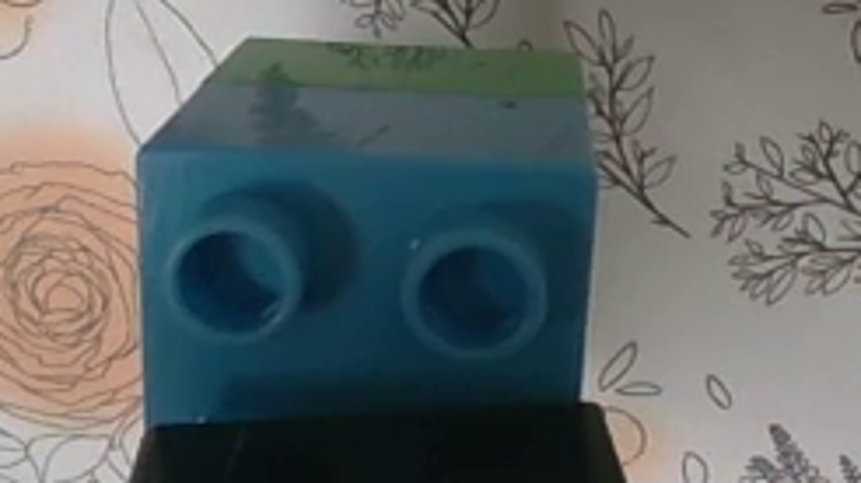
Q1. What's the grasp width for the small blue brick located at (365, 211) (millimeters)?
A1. Approximately 30 millimeters.

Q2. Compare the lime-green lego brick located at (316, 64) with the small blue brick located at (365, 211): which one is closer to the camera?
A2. The small blue brick is closest.

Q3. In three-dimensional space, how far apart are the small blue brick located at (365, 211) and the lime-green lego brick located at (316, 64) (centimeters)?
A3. Straight line: 3.1 centimeters.

